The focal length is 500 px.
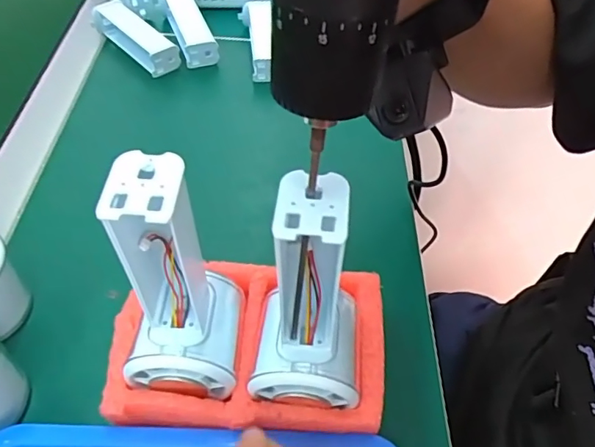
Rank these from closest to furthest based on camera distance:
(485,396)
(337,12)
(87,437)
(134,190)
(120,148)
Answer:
(337,12), (134,190), (87,437), (485,396), (120,148)

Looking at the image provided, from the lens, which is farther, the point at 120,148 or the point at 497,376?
the point at 120,148

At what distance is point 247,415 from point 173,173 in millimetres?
135

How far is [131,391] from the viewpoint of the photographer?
0.831 feet

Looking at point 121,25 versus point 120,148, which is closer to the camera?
point 120,148

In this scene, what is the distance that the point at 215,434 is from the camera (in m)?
0.259

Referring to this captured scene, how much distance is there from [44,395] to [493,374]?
1.018 ft

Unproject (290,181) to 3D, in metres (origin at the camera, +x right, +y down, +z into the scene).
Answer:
(-0.003, -0.016, 0.188)

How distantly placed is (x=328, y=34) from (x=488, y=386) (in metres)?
0.332

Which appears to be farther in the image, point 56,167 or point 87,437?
point 56,167

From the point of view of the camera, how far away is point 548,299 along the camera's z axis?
402mm

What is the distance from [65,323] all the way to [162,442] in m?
0.117

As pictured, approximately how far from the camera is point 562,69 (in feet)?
0.888

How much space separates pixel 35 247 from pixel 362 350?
0.787ft

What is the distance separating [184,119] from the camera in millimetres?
463

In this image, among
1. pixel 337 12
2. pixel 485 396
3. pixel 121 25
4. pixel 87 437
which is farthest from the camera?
pixel 121 25

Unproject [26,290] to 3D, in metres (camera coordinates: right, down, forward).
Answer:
(-0.181, 0.044, 0.335)

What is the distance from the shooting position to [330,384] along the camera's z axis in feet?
0.787

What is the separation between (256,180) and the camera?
413mm

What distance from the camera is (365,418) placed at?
25.2 cm

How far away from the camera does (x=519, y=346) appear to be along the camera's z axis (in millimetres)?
381

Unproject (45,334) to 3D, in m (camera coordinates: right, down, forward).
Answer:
(-0.160, 0.071, 0.319)

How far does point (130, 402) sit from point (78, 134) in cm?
26.6
